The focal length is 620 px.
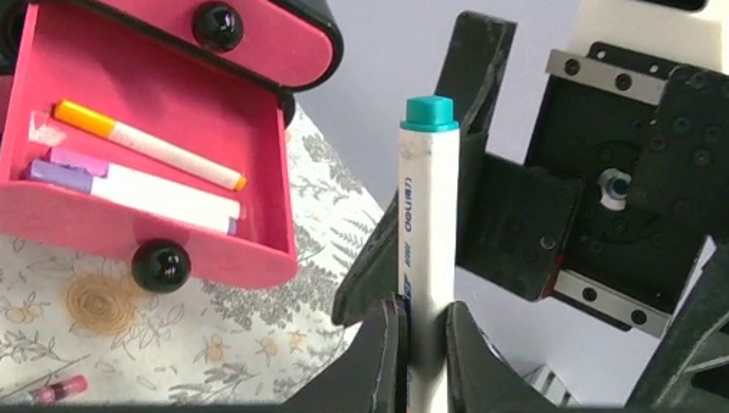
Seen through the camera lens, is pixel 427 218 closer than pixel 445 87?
Yes

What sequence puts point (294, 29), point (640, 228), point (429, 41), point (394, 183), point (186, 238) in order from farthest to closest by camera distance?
point (394, 183), point (429, 41), point (294, 29), point (186, 238), point (640, 228)

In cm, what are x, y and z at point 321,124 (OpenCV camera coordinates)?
(-5.3, -10.5, 81.4)

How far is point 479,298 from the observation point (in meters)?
0.715

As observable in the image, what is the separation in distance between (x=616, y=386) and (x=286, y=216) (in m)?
0.493

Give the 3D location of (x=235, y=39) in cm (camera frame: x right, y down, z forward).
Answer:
(-7.7, -10.1, 39.0)

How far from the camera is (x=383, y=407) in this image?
0.275 ft

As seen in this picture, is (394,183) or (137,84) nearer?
(137,84)

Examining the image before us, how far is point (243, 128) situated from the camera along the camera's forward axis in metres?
0.485

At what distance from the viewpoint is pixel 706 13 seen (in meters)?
0.198

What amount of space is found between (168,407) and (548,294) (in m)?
0.223

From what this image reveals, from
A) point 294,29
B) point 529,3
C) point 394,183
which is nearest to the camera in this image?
point 294,29

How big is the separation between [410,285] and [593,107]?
127 millimetres

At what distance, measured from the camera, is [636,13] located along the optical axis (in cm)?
21.3

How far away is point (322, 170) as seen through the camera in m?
0.680

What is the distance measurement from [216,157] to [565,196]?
292 millimetres

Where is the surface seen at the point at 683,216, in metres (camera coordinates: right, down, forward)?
(0.108, 0.003, 0.197)

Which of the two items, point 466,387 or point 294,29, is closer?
point 466,387

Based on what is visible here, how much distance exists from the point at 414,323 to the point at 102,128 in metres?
0.307

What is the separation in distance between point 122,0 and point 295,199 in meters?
0.272

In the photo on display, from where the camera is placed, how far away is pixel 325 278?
1.830ft

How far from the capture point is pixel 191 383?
0.398 meters

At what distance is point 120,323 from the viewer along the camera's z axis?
394mm
